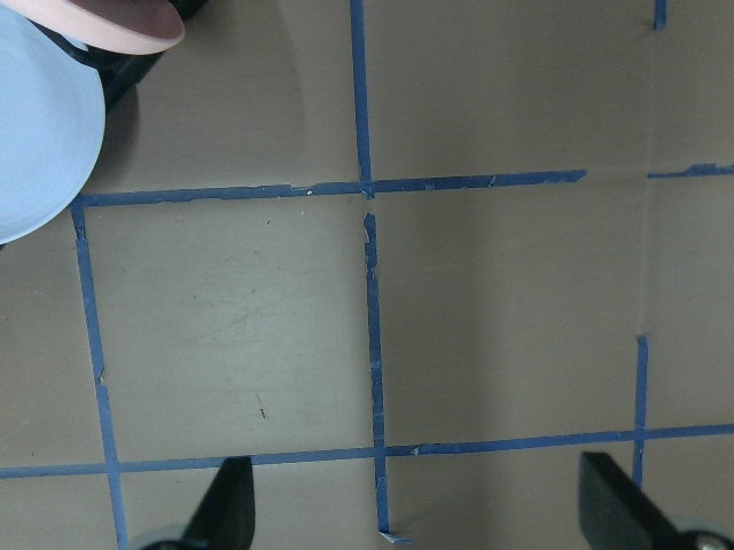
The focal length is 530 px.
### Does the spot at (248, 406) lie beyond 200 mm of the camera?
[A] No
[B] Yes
B

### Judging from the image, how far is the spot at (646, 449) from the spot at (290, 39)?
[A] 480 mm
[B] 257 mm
A

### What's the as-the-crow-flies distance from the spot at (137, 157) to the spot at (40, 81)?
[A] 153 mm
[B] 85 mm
B

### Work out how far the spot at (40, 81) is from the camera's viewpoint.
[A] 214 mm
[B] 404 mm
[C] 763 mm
B

